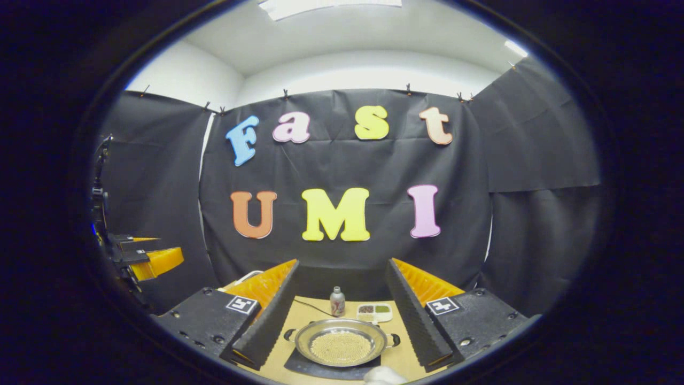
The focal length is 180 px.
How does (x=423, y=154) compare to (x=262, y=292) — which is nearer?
(x=262, y=292)

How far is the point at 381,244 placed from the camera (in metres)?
0.845

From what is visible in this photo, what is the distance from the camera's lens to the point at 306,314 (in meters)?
0.630

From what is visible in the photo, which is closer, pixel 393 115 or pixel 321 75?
pixel 393 115

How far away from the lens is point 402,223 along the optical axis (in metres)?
0.837

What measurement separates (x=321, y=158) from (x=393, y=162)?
0.398 metres

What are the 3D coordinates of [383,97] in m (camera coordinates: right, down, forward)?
(0.264, -0.737, 0.944)

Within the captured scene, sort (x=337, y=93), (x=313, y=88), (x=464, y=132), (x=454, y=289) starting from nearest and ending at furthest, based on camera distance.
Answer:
(x=454, y=289), (x=464, y=132), (x=337, y=93), (x=313, y=88)

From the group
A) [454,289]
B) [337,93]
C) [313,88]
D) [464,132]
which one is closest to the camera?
[454,289]

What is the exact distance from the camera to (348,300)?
2.759ft

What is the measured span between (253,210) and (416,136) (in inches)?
42.07

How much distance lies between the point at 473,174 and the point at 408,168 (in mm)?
400

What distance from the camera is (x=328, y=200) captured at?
0.919 metres

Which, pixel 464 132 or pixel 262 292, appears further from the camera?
pixel 464 132

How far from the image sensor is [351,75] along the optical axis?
111.4 centimetres

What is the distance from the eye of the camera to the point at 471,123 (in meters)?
0.767

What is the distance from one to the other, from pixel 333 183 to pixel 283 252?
0.533 m

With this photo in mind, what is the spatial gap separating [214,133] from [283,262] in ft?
4.285

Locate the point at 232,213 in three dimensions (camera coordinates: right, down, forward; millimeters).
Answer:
(-727, 122, 966)

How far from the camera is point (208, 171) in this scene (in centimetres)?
103.6

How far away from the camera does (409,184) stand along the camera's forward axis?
855 mm

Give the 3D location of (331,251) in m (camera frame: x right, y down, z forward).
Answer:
(-0.062, 0.328, 0.883)

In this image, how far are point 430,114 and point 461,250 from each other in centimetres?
91.9
